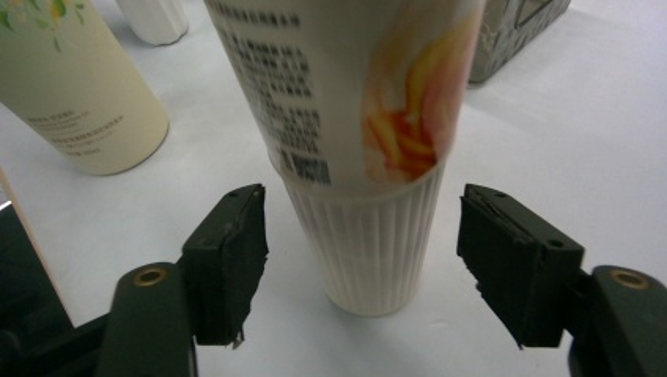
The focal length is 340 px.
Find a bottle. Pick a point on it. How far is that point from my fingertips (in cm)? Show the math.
Where the fingertips would meet: at (360, 208), depth ≈ 11.2 cm
Bottle: at (74, 90), depth ≈ 20.5 cm
Ahead = object depth - fingertip depth = 20.5 - 11.2 = 9.3 cm
Right of the fingertips ≈ -16.5 cm
Down from the fingertips ≈ -6.6 cm
Straight-line distance = sqrt(ahead^2 + right^2 + down^2) = sqrt(9.3^2 + (-16.5)^2 + (-6.6)^2) = 20.1 cm
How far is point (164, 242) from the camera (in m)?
0.219
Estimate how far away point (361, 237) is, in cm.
11.5
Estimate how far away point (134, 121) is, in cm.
24.3
